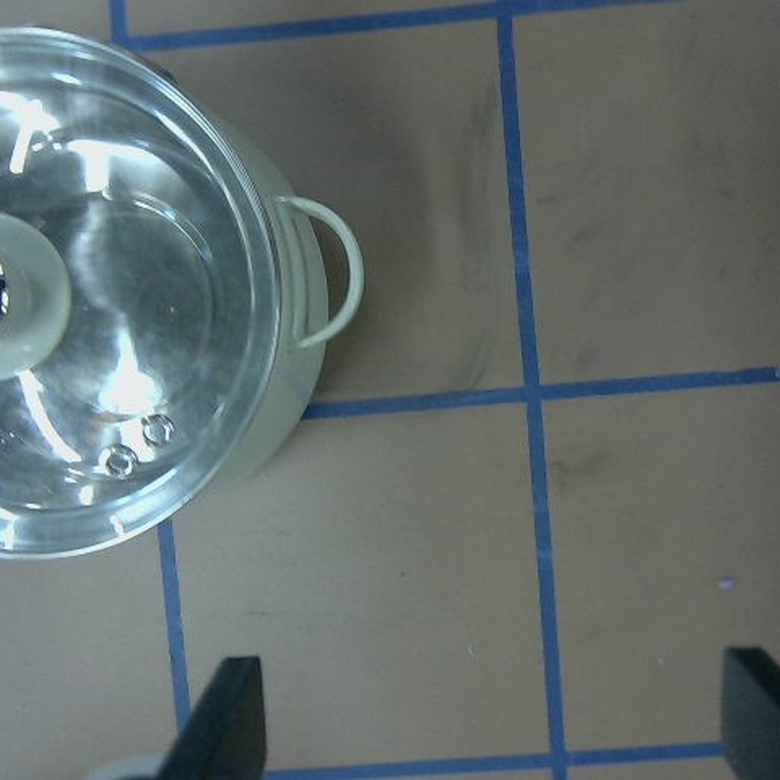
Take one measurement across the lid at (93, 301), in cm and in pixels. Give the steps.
Physical size ≈ 23.7 cm
Endpoints: (93, 43), (93, 548)
Size in pixels = 548 - 43 = 505 px
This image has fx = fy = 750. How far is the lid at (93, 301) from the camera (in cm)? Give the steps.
Distance from the camera = focal length × physical size / size in pixels = 750 × 23.7 / 505 = 35.2 cm
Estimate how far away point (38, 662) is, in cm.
49.5
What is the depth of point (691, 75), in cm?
45.9
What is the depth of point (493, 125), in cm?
46.4
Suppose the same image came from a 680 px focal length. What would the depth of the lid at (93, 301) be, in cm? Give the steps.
Distance from the camera = focal length × physical size / size in pixels = 680 × 23.7 / 505 = 31.9 cm
